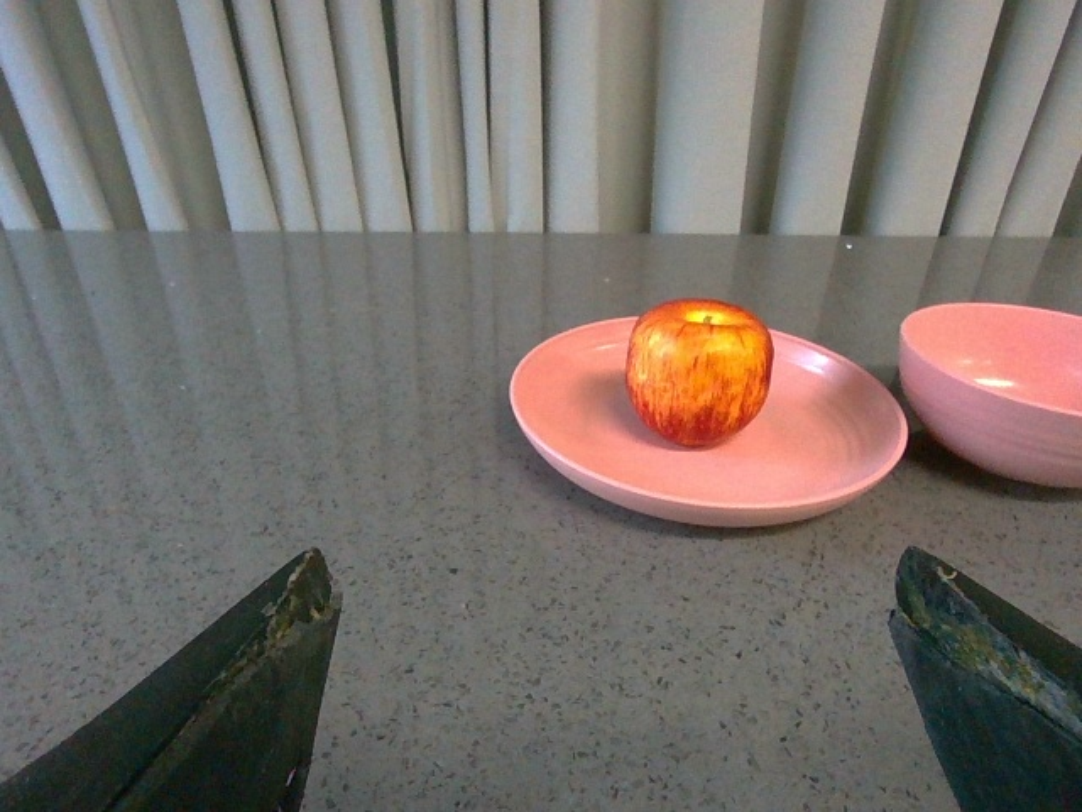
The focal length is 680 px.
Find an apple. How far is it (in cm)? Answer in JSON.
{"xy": [700, 354], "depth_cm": 30.2}
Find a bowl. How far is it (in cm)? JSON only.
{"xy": [1023, 362], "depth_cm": 37.2}
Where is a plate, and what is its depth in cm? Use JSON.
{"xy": [829, 435], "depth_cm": 34.8}
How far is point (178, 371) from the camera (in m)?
0.424
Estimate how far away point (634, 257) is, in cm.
64.5
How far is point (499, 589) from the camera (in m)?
0.262
